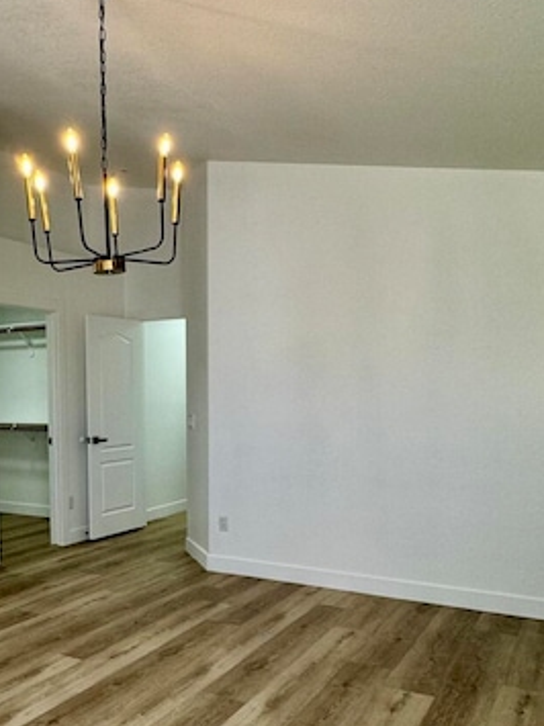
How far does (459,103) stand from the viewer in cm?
382

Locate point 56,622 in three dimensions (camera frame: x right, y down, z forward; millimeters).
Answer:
(-1354, 1634, 3962)

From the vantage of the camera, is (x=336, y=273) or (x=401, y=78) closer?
(x=401, y=78)

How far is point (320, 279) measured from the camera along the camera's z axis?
17.0 ft

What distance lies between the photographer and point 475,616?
4.57m

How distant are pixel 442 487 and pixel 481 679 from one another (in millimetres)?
1534

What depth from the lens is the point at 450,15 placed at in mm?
2956

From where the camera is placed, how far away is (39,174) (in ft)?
9.73

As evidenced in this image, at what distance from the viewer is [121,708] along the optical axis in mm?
2885

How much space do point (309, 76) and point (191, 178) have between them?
87.3 inches

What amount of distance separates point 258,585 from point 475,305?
243 centimetres

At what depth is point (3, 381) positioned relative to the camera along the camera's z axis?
780 cm

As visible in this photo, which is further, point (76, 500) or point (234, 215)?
point (76, 500)

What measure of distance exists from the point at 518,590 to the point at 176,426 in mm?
4545

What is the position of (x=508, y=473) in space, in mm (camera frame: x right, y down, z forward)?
(1489, 772, 4769)

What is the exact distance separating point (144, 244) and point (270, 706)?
4.59 metres

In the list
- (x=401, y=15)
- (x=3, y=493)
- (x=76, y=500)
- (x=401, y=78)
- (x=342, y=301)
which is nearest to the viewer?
(x=401, y=15)

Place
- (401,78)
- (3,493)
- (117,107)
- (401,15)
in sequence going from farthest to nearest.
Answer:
(3,493), (117,107), (401,78), (401,15)

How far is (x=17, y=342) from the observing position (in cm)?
744

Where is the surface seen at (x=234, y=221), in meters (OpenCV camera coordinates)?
(-0.34, -1.00, 5.34)

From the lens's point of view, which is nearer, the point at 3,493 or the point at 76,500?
the point at 76,500

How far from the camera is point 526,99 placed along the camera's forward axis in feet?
12.1

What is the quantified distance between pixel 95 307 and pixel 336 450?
2.87 m
